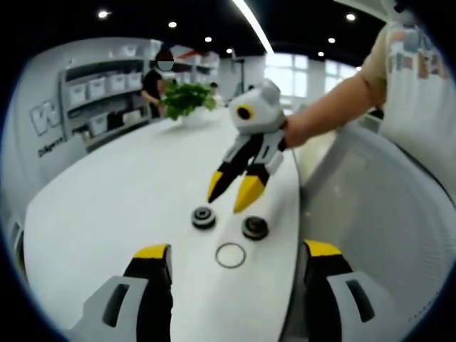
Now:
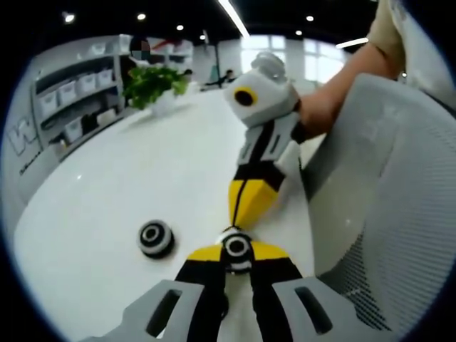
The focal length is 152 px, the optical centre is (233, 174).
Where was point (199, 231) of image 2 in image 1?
[231, 215]
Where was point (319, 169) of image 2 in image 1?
[312, 186]
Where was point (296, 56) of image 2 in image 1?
[317, 77]
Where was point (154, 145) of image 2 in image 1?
[192, 155]
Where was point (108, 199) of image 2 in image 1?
[157, 190]
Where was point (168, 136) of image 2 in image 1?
[202, 149]
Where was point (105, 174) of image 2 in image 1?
[148, 171]
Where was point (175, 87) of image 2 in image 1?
[206, 105]
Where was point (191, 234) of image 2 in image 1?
[225, 216]
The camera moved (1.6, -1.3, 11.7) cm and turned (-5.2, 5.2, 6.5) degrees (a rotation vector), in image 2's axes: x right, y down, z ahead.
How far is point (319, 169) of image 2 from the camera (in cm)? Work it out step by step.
Match in image 1: (312, 186)
Lens distortion: too large to triangulate
Depth by eye ≈ 20.9 cm
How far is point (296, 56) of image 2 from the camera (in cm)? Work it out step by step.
Match in image 1: (317, 77)
Lens distortion: too large to triangulate
Depth by eye ≈ 344.1 cm
